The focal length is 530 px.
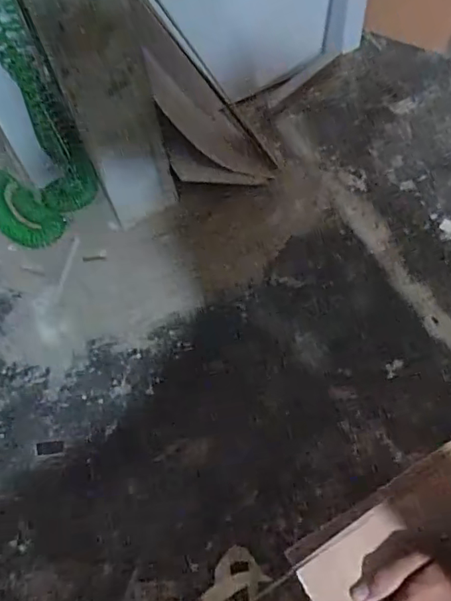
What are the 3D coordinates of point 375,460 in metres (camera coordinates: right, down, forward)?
(0.356, 0.374, 1.281)

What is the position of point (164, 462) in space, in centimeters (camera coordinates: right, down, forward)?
(-14.2, 38.1, 130.8)

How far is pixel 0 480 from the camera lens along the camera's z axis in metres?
1.312

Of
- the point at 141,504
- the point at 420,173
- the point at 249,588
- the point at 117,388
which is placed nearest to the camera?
the point at 249,588

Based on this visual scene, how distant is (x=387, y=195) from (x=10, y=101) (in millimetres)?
1136

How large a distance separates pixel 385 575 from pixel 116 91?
116.0 cm

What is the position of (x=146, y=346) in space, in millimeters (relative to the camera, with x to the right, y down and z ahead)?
(-209, 121, 1452)

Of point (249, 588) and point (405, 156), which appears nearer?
point (249, 588)

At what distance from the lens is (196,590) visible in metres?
1.202

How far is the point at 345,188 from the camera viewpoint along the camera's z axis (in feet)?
5.514

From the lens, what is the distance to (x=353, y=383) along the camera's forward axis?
1.384 metres

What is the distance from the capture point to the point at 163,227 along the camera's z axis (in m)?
1.558

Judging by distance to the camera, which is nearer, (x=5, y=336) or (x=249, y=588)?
(x=249, y=588)

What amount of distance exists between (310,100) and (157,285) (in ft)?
2.861

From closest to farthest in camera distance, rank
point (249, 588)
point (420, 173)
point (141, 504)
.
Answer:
point (249, 588) → point (141, 504) → point (420, 173)

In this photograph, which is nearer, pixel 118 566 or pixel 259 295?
pixel 118 566

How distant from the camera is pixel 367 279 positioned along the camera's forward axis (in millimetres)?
1524

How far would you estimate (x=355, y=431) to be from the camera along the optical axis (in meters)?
1.328

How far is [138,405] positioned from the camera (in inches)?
54.35

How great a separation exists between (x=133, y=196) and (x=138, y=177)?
2.41 inches

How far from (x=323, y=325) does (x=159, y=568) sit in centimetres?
70.0

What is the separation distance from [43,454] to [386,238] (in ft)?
3.624

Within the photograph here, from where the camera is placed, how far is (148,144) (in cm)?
143.0
